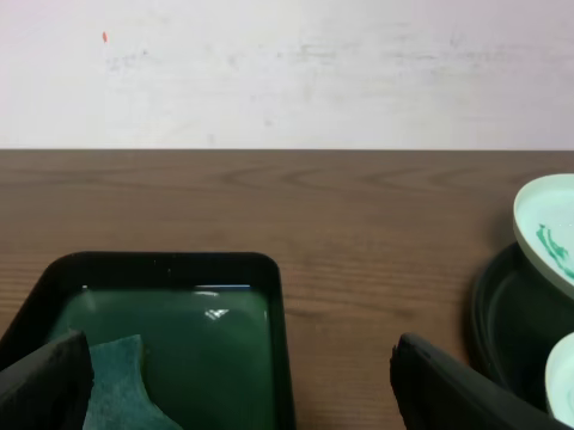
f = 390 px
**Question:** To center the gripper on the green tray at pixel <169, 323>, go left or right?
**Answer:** left

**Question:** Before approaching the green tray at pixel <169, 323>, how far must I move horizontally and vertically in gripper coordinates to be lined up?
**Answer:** left 5.8 cm / down 14.2 cm

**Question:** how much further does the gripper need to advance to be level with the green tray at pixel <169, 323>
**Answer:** roughly 17.1 cm

